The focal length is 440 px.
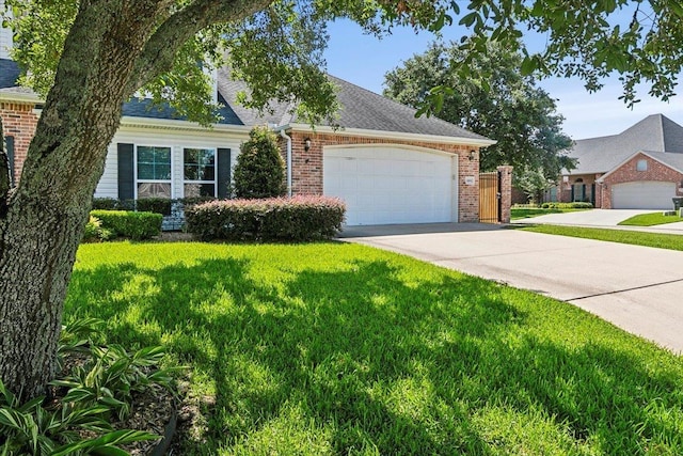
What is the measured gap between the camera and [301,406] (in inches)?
95.7

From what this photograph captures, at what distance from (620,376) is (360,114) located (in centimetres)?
1157

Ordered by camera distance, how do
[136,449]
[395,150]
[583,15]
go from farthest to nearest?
[395,150], [583,15], [136,449]

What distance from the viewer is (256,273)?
18.6 feet

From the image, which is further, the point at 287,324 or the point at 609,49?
the point at 287,324

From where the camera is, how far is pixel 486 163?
24.1 m

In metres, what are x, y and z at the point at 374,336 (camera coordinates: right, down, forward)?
(0.26, 0.86, 3.50)

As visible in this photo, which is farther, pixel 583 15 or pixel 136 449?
pixel 583 15

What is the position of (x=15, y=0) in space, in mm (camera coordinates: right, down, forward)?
(-5229, -3646, 7133)

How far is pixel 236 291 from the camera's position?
4766 mm

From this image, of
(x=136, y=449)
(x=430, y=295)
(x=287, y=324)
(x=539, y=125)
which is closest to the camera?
(x=136, y=449)

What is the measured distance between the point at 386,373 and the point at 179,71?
7.25 m

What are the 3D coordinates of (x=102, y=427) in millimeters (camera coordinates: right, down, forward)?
(-1087, 910, 2027)

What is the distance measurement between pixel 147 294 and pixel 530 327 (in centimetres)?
372

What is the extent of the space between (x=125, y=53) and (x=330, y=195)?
34.2 feet

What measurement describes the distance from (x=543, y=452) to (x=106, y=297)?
13.2 feet

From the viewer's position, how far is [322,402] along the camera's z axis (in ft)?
8.18

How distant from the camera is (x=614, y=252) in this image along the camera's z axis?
27.6ft

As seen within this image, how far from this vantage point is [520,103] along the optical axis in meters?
22.8

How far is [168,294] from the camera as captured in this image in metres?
4.58

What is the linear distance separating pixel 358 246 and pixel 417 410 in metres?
6.27

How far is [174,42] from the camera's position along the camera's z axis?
2.48 metres

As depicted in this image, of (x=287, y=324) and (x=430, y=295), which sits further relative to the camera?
(x=430, y=295)
